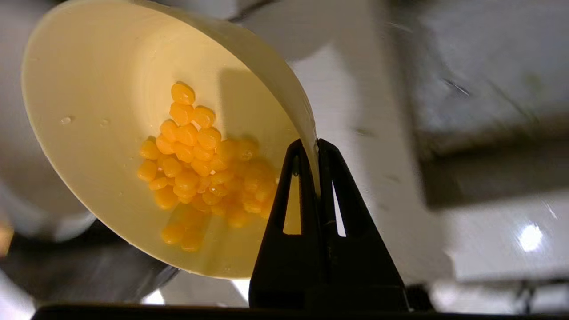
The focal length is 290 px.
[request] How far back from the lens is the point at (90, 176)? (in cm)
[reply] Depth: 16.8 centimeters.
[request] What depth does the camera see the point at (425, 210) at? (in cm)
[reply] 37.0 centimeters from the camera.
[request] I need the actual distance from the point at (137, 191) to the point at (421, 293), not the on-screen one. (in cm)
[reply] roughly 39.1 centimeters
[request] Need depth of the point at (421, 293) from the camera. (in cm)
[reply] Roughly 39.6 centimeters.
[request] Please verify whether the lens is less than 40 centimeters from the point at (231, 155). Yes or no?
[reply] yes
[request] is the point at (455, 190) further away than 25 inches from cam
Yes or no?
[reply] no
